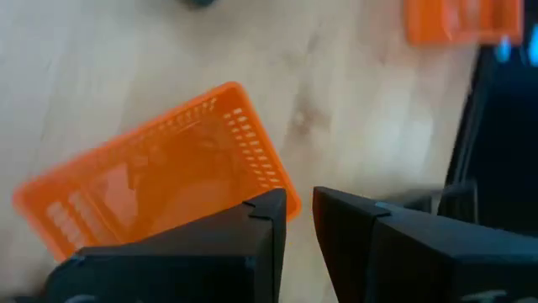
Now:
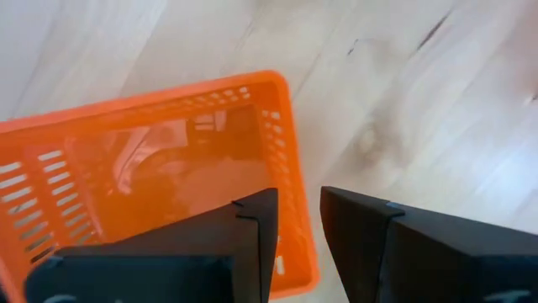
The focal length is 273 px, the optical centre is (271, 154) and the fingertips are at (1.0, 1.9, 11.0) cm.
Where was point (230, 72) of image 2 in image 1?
[198, 92]
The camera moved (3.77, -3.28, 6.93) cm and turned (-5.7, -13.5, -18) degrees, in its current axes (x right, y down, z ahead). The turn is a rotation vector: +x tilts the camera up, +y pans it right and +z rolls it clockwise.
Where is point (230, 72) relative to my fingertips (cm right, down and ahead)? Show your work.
Same point in image 1: (198, 92)
Lens distortion: small
Without the rotation = (198, 92) rotated by (5.7, 13.5, 18) degrees = (289, 55)
Shift in x = 289 - 230 = 59 px
Pixels from centre = 289 - 271 = 18 px
Depth = (focal length * move right - pixels from centre * move ahead) / shift = (273 * 3.77 - 18 * 6.93) / 59 = (1029.21 - 124.74) / 59 = 904.47 / 59 = 15.3 cm
Right of the camera = (x - centre x) * depth / focal length = (230 - 271) * 15.3 / 273 = -2.3 cm
Down from the camera = (y - centre y) * depth / focal length = (72 - 154) * 15.3 / 273 = -4.6 cm
Offset = (right, down, depth) - fingertips = (-2.3, -4.6, 15.3) - (1.0, 1.9, 11.0) = (-3.3, -6.5, 4.3) cm
Between the fingers? no
